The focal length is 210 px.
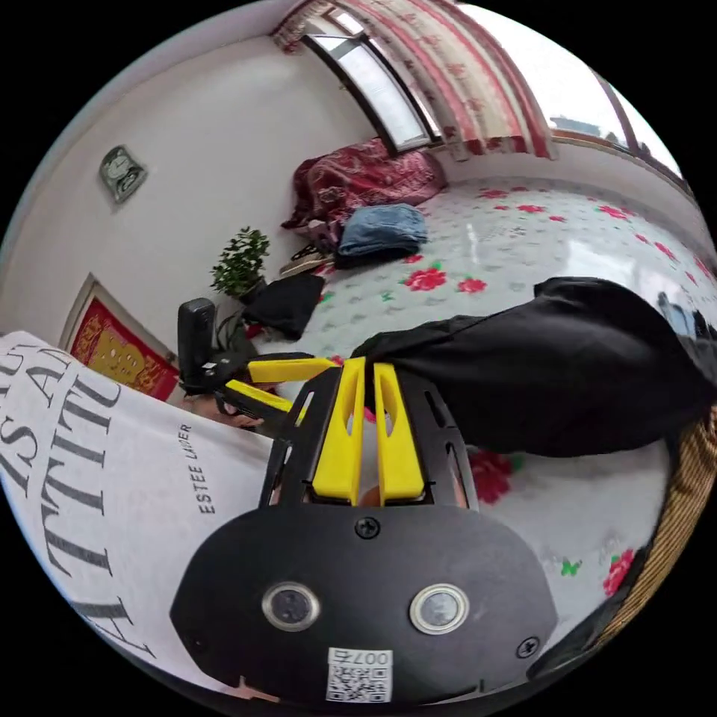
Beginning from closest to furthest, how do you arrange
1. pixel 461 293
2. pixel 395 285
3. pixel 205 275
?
pixel 461 293
pixel 395 285
pixel 205 275

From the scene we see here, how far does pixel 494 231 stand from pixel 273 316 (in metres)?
1.051

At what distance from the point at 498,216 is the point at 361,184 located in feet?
3.167

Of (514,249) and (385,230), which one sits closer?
(514,249)

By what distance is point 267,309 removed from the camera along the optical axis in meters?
0.888

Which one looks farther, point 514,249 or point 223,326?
point 223,326

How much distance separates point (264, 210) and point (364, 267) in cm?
111.2

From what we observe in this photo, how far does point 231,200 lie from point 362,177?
3.240 feet

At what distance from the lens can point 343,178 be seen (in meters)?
1.125

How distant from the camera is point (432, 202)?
1.267m

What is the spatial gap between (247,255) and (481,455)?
141.8 cm

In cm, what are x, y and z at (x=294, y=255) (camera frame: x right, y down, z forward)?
(-52.8, -89.0, 150.8)

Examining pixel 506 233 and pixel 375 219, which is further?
pixel 375 219

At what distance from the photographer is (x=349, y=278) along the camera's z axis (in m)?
0.970

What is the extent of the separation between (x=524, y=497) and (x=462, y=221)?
47.09 inches

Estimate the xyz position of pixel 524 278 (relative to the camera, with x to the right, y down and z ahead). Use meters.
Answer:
(0.492, -0.261, 0.484)

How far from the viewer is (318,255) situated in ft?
4.172

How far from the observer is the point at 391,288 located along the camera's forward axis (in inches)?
29.60

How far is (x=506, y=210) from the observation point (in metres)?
0.782

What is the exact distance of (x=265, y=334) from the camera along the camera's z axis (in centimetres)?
102.3

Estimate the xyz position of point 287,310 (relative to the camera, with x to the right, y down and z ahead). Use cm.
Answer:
(-32.1, -24.4, 87.1)

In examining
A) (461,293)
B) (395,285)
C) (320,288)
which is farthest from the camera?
(320,288)

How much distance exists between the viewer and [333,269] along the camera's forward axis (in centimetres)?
115.1
